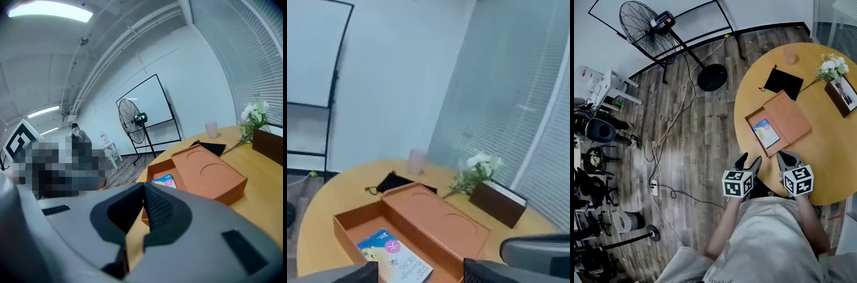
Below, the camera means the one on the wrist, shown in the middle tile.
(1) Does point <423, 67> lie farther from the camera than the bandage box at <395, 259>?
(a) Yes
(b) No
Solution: a
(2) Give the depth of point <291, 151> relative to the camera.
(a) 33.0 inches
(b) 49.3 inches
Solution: b
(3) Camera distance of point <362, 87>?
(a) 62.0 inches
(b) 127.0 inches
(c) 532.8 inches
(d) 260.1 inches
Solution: a
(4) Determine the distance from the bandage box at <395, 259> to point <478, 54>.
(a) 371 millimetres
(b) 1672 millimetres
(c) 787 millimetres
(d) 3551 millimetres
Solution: b
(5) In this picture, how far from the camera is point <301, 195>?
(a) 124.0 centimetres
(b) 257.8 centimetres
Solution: a
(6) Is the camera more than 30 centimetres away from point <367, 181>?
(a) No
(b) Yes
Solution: b
